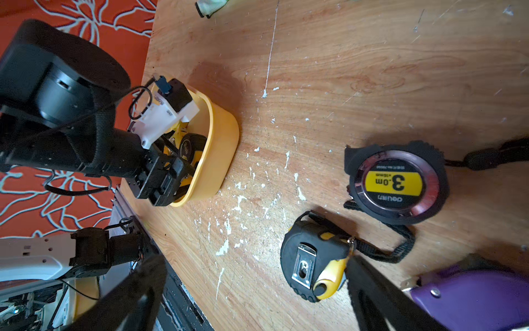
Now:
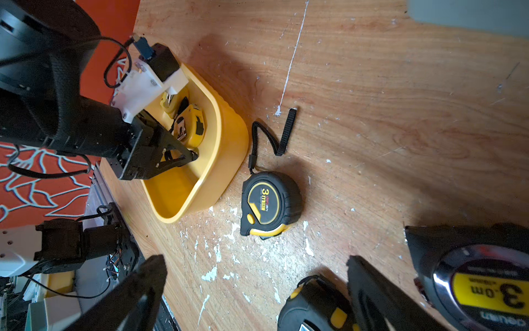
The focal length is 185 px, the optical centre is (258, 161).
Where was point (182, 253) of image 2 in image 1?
[197, 238]
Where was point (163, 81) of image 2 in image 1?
moved
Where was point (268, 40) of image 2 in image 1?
[251, 43]
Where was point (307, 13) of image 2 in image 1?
[278, 16]
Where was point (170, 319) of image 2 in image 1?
[191, 305]
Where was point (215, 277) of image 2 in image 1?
[228, 249]
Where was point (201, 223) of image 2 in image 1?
[211, 205]
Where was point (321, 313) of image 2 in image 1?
[312, 232]
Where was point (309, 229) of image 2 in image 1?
[300, 179]
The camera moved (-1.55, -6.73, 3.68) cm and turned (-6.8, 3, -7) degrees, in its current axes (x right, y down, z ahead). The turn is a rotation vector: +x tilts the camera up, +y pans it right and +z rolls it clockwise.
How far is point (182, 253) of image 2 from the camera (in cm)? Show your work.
Match in image 1: (197, 238)
Lens distortion: small, but non-square pixels can throw off triangulation
Depth by eye ≈ 30.6 cm
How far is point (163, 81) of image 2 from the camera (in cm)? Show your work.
Match in image 1: it moved, so can't triangulate
Depth by eye ≈ 22.8 cm
